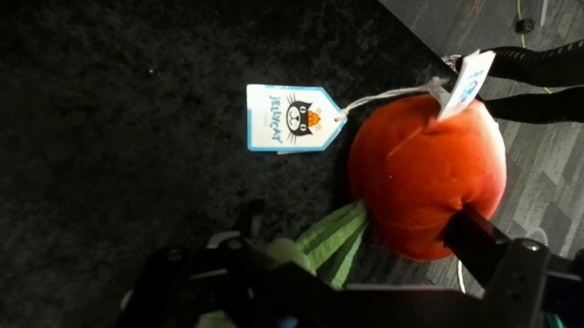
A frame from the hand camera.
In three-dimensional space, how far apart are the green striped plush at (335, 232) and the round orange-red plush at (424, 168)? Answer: Around 2.3 inches.
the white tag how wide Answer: Around 1.4 inches.
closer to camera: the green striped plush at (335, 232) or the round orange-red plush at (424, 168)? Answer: The round orange-red plush.
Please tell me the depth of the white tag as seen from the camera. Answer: Around 6.9 inches.
